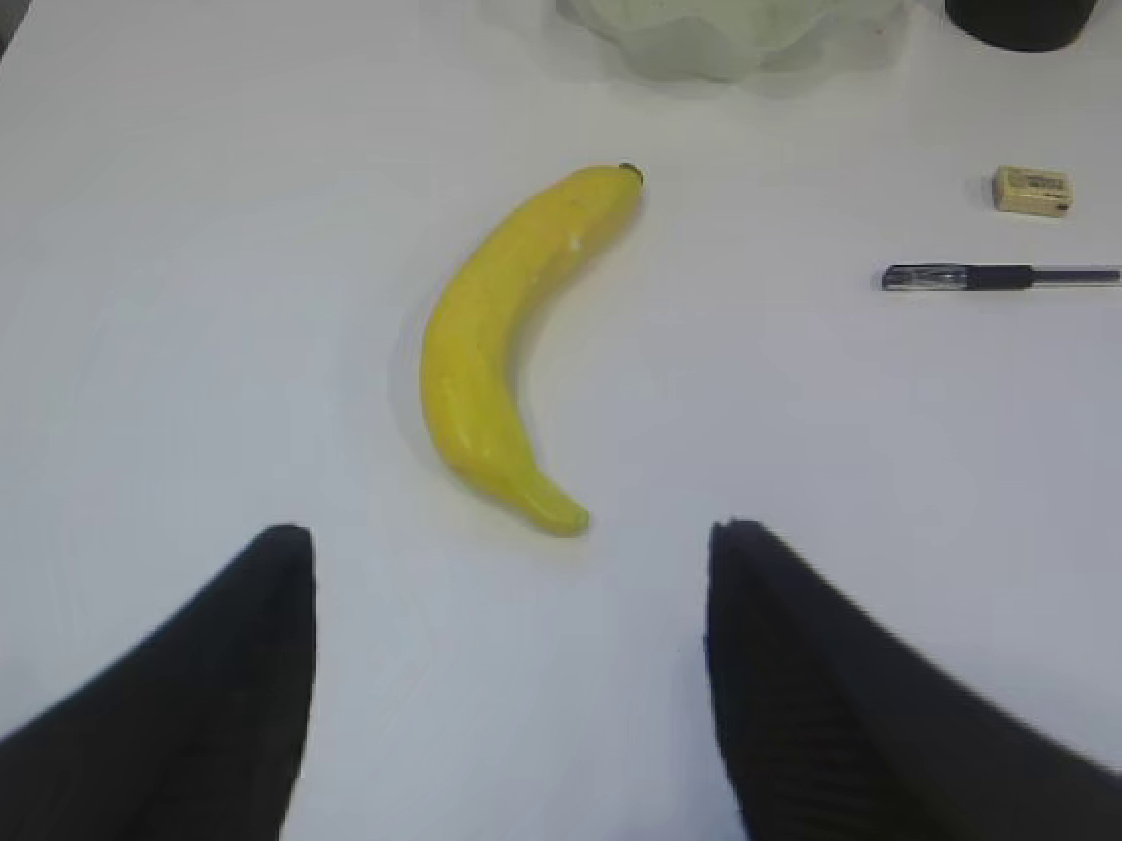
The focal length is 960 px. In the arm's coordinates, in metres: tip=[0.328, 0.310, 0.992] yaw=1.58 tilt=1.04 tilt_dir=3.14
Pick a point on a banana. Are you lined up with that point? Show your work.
Banana: pixel (504, 346)
Spot straight below the gripper: below the picture
Error right in the picture ≈ 0.006 m
Error up in the picture ≈ 0.195 m
Picture right, in the arm's axes = (cos(yaw), sin(yaw)) = (cos(1.58), sin(1.58)) = (-0.009, 1.000)
Picture up, in the arm's axes = (-sin(yaw), cos(yaw)) = (-1.000, -0.009)
Move = error right * picture right + error up * picture up = 0.006 * (-0.009, 1.000) + 0.195 * (-1.000, -0.009) = (-0.195, 0.004) m
Goal = tip + move = (0.328, 0.310) + (-0.195, 0.004) = (0.133, 0.314) m
Length of the move = sqrt((-0.195)^2 + 0.004^2) = 0.195 m
Lined up (within 0.02 m)? 0.195 >= 0.02, so no
